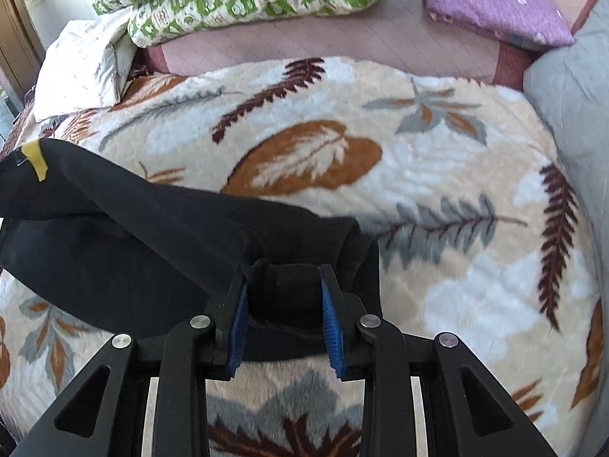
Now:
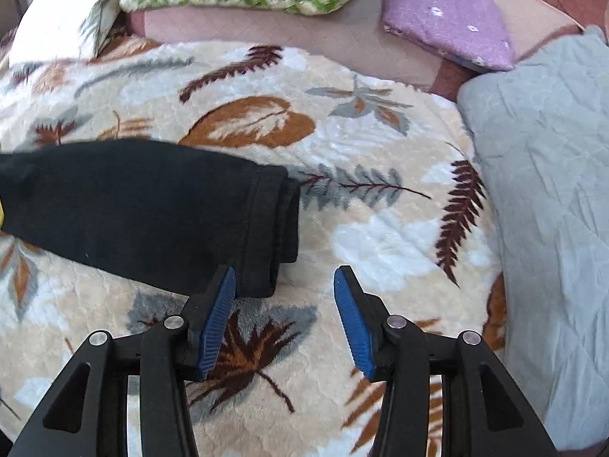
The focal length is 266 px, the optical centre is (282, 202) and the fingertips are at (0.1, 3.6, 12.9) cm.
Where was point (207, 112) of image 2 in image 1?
[247, 152]
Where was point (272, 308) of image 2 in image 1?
[349, 408]
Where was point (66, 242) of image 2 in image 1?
[103, 312]
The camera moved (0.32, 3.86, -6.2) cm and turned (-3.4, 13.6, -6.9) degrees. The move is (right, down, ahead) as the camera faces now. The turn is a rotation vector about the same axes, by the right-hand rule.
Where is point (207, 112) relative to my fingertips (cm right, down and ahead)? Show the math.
Same point in image 1: (247, 152)
Lens distortion: too large to triangulate
Depth ≈ 32.2 cm
Right of the camera ≈ -9.8 cm
Down from the camera ≈ -11.7 cm
From the fingertips = (right, down, depth) - fingertips = (-9.8, -11.7, 32.2) - (0.1, 3.6, 12.9) = (-9.9, -15.3, 19.3) cm
Between the fingers? no
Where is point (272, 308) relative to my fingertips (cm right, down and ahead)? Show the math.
Same point in image 1: (349, 408)
Lens distortion: too large to triangulate
Depth ≈ 20.0 cm
Right of the camera ≈ -0.8 cm
Down from the camera ≈ 8.4 cm
From the fingertips = (right, down, depth) - fingertips = (-0.8, 8.4, 20.0) - (0.1, 3.6, 12.9) = (-0.9, 4.8, 7.1) cm
Between the fingers? no
